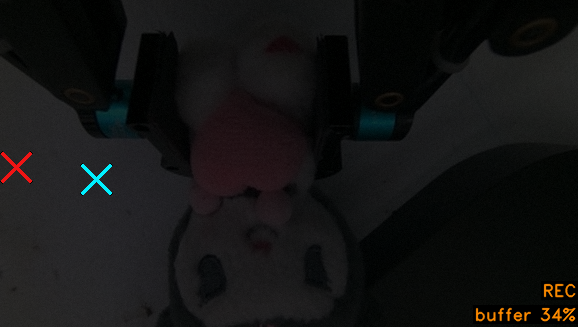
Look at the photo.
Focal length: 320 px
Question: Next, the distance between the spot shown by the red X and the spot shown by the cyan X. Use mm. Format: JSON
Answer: {"estimate_mm": 29}

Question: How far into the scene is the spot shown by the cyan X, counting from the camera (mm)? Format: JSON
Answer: {"estimate_mm": 124}

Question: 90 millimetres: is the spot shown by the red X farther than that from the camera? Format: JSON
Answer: {"estimate": true}

